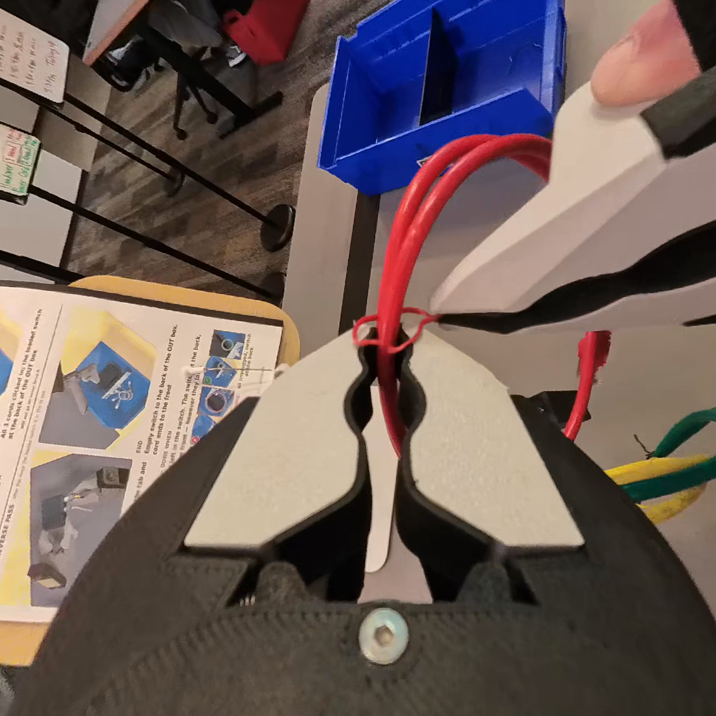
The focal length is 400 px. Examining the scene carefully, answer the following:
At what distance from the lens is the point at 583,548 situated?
0.06m

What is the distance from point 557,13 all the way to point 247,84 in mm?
2661

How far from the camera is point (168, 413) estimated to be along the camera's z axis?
0.39m

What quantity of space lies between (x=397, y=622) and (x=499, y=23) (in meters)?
0.68

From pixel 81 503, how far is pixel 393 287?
391 mm

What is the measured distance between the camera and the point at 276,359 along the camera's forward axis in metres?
0.40

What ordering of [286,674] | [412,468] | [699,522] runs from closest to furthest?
[286,674]
[412,468]
[699,522]

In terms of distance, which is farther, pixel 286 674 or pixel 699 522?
pixel 699 522

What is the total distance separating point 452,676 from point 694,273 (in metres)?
0.10

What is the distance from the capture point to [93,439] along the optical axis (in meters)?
0.38

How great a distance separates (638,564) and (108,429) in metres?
0.42

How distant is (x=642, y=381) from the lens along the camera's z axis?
1.138 feet

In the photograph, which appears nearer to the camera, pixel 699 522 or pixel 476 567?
pixel 476 567

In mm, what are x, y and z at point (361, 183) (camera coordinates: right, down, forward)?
(9, -252, 580)

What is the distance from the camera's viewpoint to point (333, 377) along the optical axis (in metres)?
0.10

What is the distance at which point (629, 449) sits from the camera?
342 millimetres

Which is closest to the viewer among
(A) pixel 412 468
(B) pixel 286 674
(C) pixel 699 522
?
(B) pixel 286 674

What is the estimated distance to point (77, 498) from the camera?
0.37m

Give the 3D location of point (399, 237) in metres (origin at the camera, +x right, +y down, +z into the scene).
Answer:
(0.013, -0.035, 0.115)

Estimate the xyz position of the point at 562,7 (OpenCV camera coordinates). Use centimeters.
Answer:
(23.1, -39.3, 43.2)

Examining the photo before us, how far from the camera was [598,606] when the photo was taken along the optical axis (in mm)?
53

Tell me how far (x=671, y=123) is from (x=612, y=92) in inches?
1.41

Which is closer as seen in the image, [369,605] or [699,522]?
[369,605]
